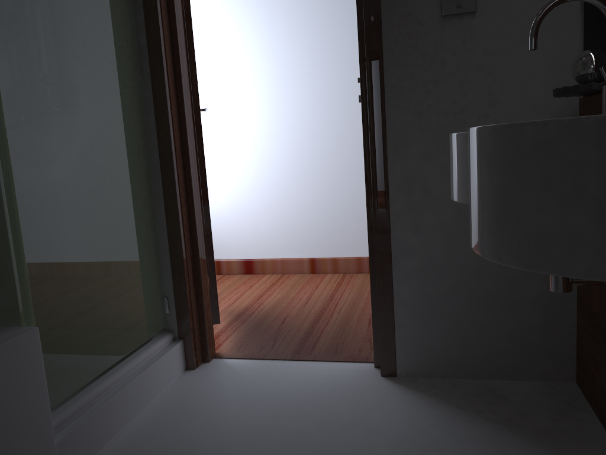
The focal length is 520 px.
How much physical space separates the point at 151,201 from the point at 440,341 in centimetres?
120

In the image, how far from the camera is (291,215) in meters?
3.58

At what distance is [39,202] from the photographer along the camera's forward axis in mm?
1445

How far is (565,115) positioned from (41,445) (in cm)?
179

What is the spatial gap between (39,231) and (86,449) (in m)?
0.64

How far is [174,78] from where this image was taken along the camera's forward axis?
6.66 ft

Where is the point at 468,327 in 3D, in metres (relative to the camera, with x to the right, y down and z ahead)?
(0.59, 0.35, 1.85)

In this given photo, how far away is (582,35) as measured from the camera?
1627 mm

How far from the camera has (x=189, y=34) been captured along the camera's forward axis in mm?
2087

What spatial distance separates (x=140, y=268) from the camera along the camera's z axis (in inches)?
76.2

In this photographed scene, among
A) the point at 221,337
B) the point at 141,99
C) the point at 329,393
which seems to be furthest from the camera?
the point at 221,337

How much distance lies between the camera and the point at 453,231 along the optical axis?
5.94ft

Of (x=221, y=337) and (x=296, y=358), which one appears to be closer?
(x=296, y=358)

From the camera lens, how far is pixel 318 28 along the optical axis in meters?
3.35

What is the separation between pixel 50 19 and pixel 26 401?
1.05 m

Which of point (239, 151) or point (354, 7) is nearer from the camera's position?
point (354, 7)

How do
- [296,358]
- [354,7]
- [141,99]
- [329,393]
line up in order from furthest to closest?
[354,7] → [296,358] → [141,99] → [329,393]

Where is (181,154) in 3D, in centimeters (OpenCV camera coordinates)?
(-48, -29, 206)

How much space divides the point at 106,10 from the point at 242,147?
6.02ft

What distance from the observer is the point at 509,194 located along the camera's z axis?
603 millimetres

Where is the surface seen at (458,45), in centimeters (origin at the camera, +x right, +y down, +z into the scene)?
(51, -59, 171)

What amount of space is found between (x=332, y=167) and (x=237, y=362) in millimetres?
1677

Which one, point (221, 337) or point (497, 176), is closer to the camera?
point (497, 176)
